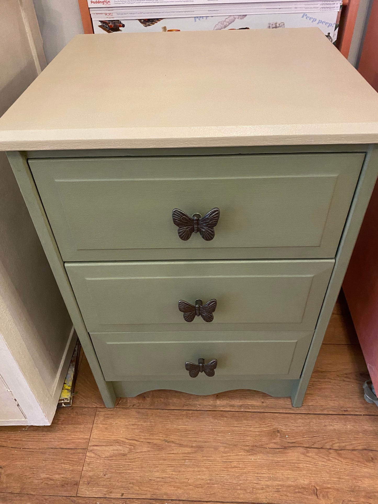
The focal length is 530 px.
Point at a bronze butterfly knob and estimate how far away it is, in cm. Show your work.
Pixel: (195, 224)
Opposite edges: (173, 223), (216, 224)
Apparent span = √((216 − 173)² + (224 − 223)²) = 43 px
Actual span ≈ 5.4 cm
Distance = focal length × actual span ÷ apparent span = 530 × 5.4 ÷ 43 = 66.6 cm
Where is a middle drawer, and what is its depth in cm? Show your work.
Pixel: (204, 283)
Opposite edges: (75, 295), (323, 293)
Apparent span = √((323 − 75)² + (295 − 293)²) = 248 px
Actual span ≈ 34.9 cm
Distance = focal length × actual span ÷ apparent span = 530 × 34.9 ÷ 248 = 74.6 cm
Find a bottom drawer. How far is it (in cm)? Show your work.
Pixel: (196, 347)
Opposite edges: (96, 354), (305, 354)
Apparent span = 305 − 96 = 209 px
Actual span ≈ 32.9 cm
Distance = focal length × actual span ÷ apparent span = 530 × 32.9 ÷ 209 = 83.4 cm
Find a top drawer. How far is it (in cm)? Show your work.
Pixel: (192, 187)
Opposite edges: (44, 205), (349, 202)
Apparent span = √((349 − 44)² + (205 − 202)²) = 305 px
Actual span ≈ 37.8 cm
Distance = focal length × actual span ÷ apparent span = 530 × 37.8 ÷ 305 = 65.7 cm
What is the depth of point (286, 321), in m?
0.79
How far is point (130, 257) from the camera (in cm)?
71.5
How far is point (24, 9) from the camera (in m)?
0.86
